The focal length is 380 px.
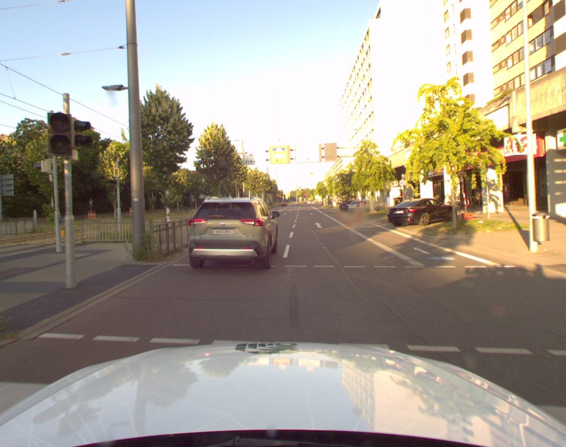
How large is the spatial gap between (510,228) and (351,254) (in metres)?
9.33

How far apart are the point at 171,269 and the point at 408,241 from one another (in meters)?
9.77

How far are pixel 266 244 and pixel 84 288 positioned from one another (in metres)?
3.65

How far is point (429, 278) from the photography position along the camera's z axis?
26.5 feet

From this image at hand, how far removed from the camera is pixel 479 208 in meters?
34.3

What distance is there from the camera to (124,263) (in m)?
10.0

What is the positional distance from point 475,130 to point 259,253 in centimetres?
1263

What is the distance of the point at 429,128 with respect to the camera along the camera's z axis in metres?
16.2

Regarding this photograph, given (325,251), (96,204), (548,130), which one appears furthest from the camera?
(96,204)

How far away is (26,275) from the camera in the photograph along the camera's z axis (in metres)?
8.41

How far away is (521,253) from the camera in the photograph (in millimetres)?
10920

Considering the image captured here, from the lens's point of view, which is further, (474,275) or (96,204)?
(96,204)

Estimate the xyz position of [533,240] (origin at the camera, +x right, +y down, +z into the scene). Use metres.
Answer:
(6.72, 0.41, 10.75)

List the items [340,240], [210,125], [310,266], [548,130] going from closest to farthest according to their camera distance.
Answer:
[310,266] < [340,240] < [548,130] < [210,125]

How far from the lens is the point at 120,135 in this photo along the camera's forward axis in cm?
7649

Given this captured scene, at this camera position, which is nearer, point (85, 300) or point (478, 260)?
point (85, 300)

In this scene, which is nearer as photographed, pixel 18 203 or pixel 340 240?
pixel 340 240

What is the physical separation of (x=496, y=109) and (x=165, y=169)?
18.6 meters

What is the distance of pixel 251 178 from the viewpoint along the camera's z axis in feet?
186

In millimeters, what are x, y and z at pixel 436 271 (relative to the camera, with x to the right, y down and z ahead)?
(3440, 1040, 8902)

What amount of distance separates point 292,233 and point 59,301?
46.1ft

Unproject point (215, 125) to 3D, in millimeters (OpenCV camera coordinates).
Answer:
(-5089, -7186, 27386)

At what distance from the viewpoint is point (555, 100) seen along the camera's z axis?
1723 centimetres
